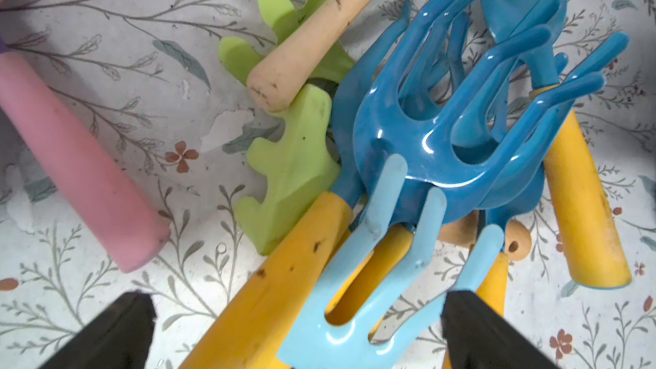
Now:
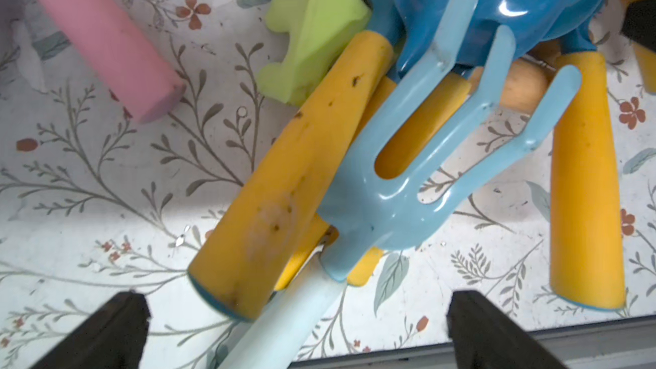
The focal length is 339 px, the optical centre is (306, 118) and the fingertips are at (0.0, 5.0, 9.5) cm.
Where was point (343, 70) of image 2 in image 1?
[306, 233]
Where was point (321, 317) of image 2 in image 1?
out of view
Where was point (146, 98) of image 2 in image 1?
[131, 252]
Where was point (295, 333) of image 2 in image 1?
out of view
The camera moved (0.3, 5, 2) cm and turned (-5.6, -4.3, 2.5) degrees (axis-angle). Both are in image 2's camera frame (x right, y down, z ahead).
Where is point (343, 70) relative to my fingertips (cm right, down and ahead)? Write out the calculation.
In image 1: (306, 233)
Lens distortion: small
Without the rotation = (306, 233) rotated by (5.6, 4.3, -2.5) degrees = (335, 197)
Disparity in y = 197 - 70 = 127 px
Pixels from centre = 197 - 118 = 79 px
Depth = (focal length * move down - pixels from centre * move ahead) / disparity = (339 * 5 - 79 * 2) / 127 = (1695 - 158) / 127 = 1537 / 127 = 12.1 cm
Right of the camera = (x - centre x) * depth / focal length = (343 - 306) * 12.1 / 339 = 1.3 cm
Down from the camera = (y - centre y) * depth / focal length = (70 - 118) * 12.1 / 339 = -1.7 cm
From the fingertips = (right, down, depth) - fingertips = (1.3, -1.7, 12.1) - (0.0, 5.0, 9.5) = (1.3, -6.7, 2.6) cm
Between the fingers? no
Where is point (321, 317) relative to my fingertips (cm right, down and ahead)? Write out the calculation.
In image 1: out of view, so can't triangulate
Depth: about 15.2 cm
Right of the camera: about 0.7 cm
Down from the camera: about 8.4 cm
From the fingertips = (right, down, depth) - fingertips = (0.7, 8.4, 15.2) - (0.0, 5.0, 9.5) = (0.7, 3.4, 5.7) cm
Between the fingers? no
